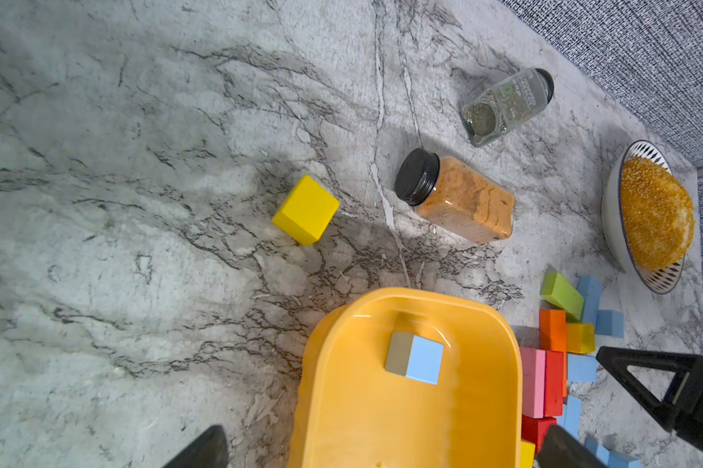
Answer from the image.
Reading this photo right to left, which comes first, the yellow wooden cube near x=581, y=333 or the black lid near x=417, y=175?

The yellow wooden cube.

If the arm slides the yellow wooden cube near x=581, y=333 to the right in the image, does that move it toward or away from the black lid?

Away from.

